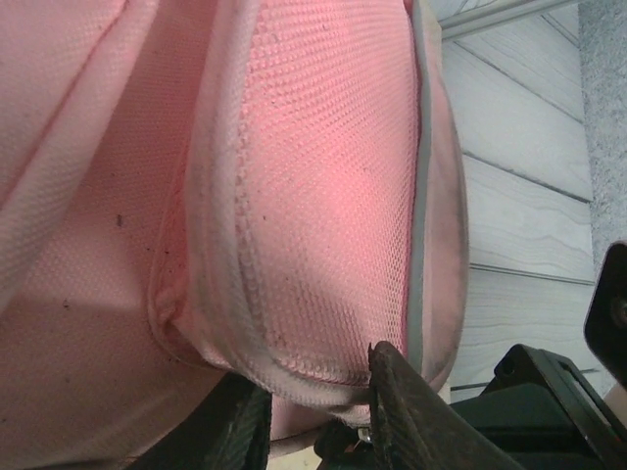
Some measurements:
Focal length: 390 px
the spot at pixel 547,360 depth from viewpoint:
13.8 centimeters
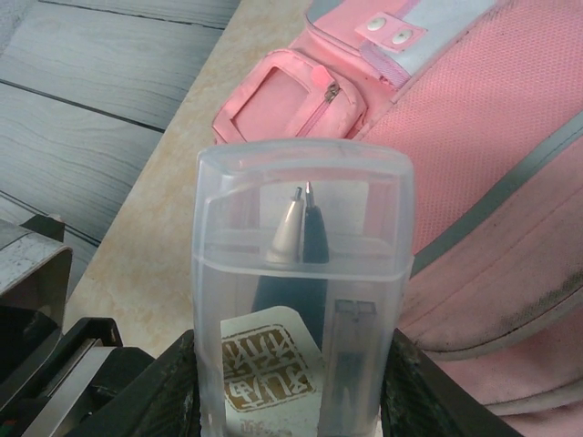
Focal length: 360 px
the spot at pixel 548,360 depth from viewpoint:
15.3 centimeters
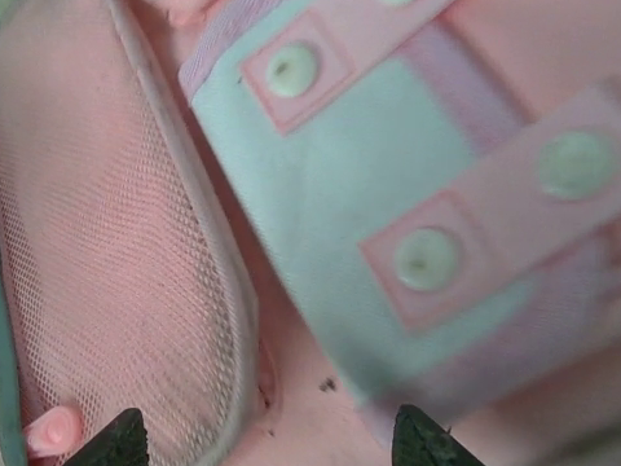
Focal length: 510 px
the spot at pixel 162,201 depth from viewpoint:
14.9 centimeters
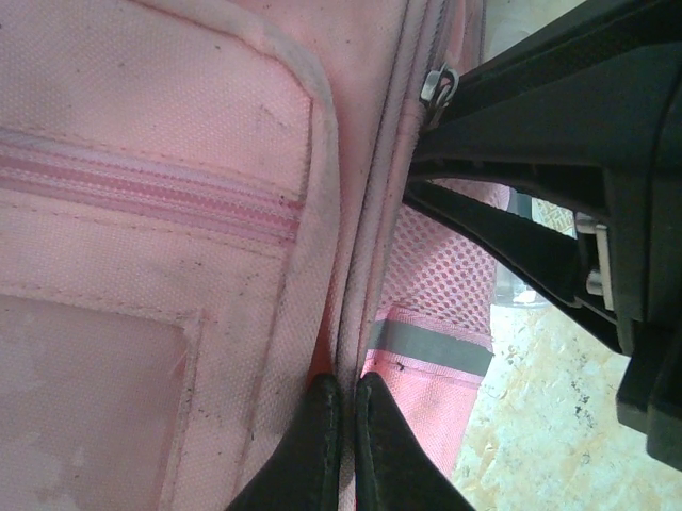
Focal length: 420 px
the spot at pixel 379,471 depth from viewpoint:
6.1 centimeters
